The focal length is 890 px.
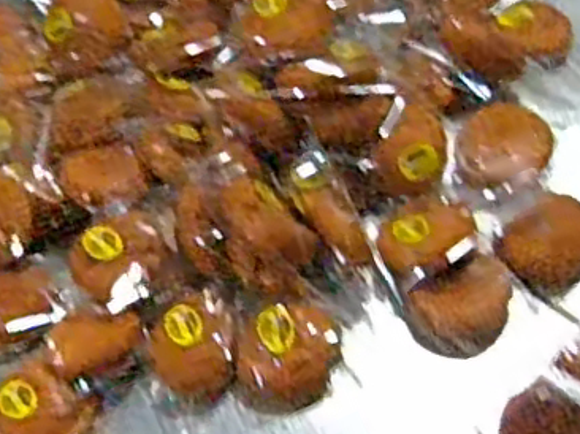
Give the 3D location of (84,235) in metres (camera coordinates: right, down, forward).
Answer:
(-0.188, 0.017, 0.826)

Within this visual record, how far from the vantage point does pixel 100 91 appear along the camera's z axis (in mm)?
934

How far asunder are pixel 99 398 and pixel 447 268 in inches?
13.41

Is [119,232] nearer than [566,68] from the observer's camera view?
Yes

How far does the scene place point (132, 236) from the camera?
831 mm

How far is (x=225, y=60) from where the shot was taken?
915 millimetres

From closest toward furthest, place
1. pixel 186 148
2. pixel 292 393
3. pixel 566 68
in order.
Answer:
1. pixel 292 393
2. pixel 186 148
3. pixel 566 68

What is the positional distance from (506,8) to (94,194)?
1.726 feet

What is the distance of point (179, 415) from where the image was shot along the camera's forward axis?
79.5 centimetres

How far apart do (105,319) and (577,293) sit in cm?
44.3

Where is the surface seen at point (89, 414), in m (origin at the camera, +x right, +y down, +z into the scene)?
(-0.179, 0.176, 0.797)

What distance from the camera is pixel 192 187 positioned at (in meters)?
0.83

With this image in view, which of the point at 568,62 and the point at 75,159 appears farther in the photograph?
the point at 568,62

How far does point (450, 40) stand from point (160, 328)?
44.1 centimetres

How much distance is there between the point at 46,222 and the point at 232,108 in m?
0.21

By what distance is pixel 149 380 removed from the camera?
0.81 metres

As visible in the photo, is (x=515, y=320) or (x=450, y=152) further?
(x=450, y=152)

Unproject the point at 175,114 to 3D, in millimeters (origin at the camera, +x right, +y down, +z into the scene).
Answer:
(-113, -101, 890)

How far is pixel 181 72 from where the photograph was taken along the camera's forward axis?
3.044 feet

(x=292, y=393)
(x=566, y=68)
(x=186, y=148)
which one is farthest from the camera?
(x=566, y=68)

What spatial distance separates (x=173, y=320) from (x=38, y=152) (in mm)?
239

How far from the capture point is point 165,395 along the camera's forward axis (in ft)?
2.63

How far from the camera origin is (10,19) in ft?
3.42
